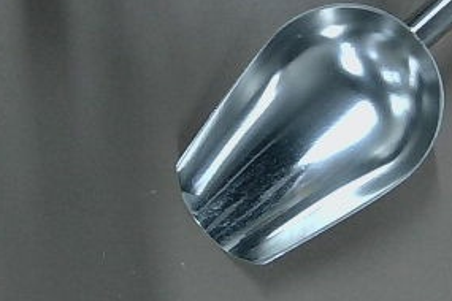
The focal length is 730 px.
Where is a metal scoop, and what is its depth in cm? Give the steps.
Location: (314, 132)
Endpoints: (343, 3), (433, 145)
Size in pixels = √((433 - 343)² + (145 - 3)²) = 168 px
True size ≈ 8.2 cm
Depth = focal length × true size / size in pixels = 730 × 8.2 / 168 = 35.6 cm
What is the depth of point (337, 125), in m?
0.373
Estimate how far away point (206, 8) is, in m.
0.408
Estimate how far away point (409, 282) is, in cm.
39.0
